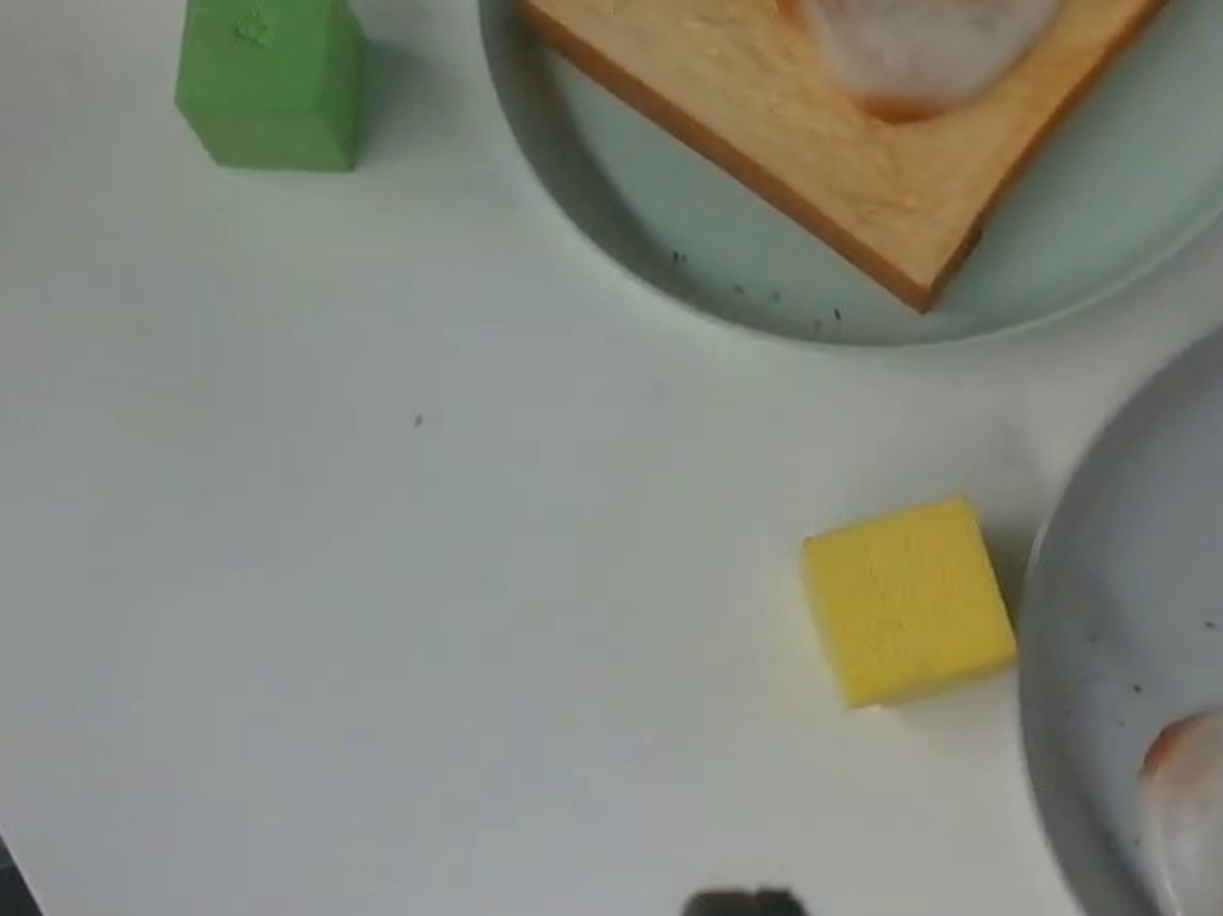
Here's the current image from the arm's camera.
If every pixel's x is replaced by the image width minus x, which side of the green cube seen at (267, 92) does the yellow cube seen at (898, 569) land on, left or right? Format: JSON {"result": "left"}
If the aim is to nudge the green cube seen at (267, 92) so it ends up nearer the yellow cube seen at (898, 569), should the gripper contact the green cube seen at (267, 92) on its left or right side from the camera's perspective? Format: JSON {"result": "left"}
If the items were listed from top to bottom as they appear in the image, would the green cube seen at (267, 92) come before the yellow cube seen at (898, 569)? Format: JSON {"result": "yes"}
If the image were displayed upside down on a monitor, which of the yellow cube seen at (898, 569) or the green cube seen at (267, 92) would a viewer see further up the screen? Format: JSON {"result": "the yellow cube"}
